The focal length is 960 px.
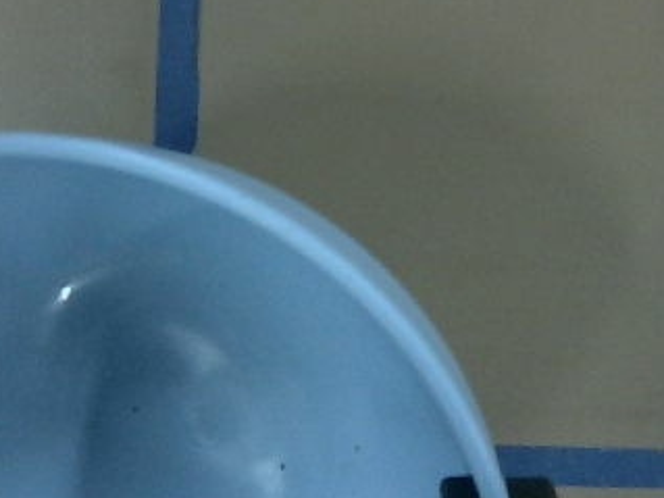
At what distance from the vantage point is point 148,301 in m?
0.203

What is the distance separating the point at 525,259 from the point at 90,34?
0.375ft

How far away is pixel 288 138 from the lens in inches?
8.93

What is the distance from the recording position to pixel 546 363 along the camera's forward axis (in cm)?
23.1

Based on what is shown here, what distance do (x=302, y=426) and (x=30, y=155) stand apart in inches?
3.06

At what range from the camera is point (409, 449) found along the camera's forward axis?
7.44 inches

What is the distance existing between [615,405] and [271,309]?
91 mm

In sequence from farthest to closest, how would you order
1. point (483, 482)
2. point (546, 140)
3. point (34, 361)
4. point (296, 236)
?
1. point (546, 140)
2. point (34, 361)
3. point (296, 236)
4. point (483, 482)

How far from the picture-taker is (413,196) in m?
0.228

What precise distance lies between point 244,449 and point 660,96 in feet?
0.410

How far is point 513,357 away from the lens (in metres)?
0.231

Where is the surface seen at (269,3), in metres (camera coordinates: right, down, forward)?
(-0.015, -0.057, 0.224)

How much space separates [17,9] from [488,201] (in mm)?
117

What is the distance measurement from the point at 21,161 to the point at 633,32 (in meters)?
0.140

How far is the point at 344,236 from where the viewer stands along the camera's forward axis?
0.689ft

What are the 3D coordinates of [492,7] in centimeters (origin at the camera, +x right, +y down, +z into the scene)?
(3.8, -5.7, 22.2)

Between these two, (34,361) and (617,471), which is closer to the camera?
(34,361)

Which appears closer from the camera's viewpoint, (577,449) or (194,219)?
(194,219)

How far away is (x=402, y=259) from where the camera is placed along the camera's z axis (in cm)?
22.9

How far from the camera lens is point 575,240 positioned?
227 millimetres

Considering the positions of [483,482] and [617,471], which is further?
[617,471]

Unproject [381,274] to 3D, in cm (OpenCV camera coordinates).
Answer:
(1.1, 0.5, 20.7)

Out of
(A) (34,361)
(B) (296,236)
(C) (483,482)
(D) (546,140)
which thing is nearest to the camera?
(C) (483,482)
